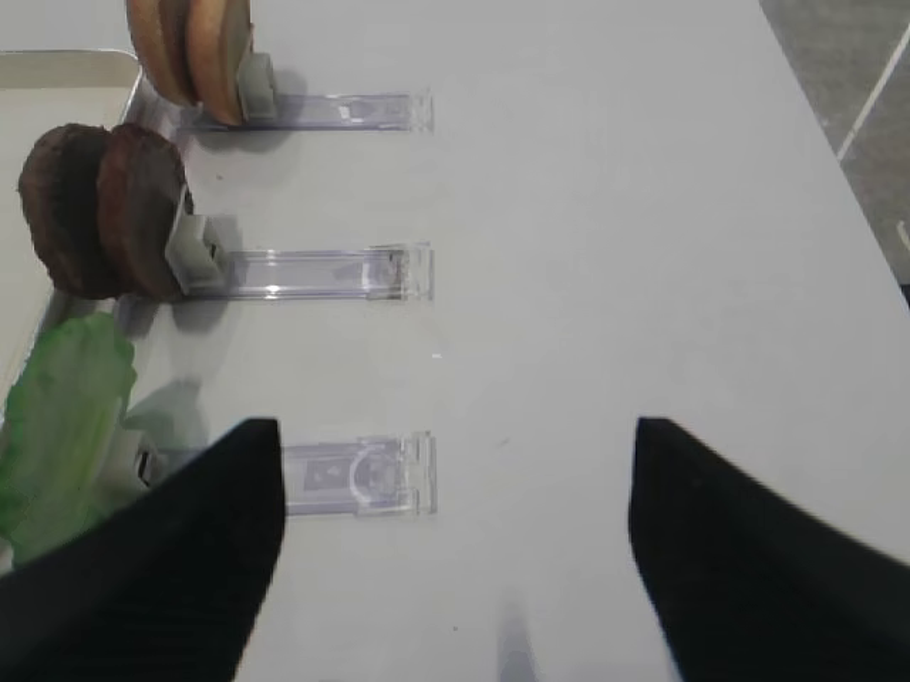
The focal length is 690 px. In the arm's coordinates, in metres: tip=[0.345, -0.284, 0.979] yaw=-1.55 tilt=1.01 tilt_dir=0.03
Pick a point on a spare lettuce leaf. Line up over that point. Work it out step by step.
Spare lettuce leaf: at (64, 428)
Going straight down, the gripper lands at: (459, 671)
Gap right in the picture ≈ -0.151 m
Gap up in the picture ≈ 0.072 m
Picture right, in the arm's axes = (cos(yaw), sin(yaw)) = (cos(-1.55), sin(-1.55)) = (0.021, -1.000)
Picture up, in the arm's axes = (-sin(yaw), cos(yaw)) = (1.000, 0.021)
Move = gap right * picture right + gap up * picture up = -0.151 * (0.021, -1.000) + 0.072 * (1.000, 0.021) = (0.069, 0.153) m
New position = tip + move = (0.345, -0.284) + (0.069, 0.153) = (0.414, -0.131) m
Distance to move = sqrt(0.069^2 + 0.153^2) = 0.168 m
Lined up before moving (within 0.02 m)? 0.168 >= 0.02, so no
